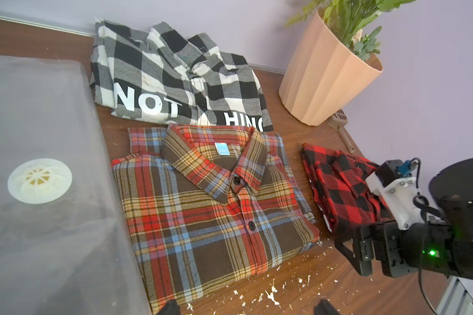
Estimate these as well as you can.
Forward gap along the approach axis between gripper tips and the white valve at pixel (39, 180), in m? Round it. 0.14 m or so.
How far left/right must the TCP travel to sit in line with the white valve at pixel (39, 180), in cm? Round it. Just about 23 cm left.
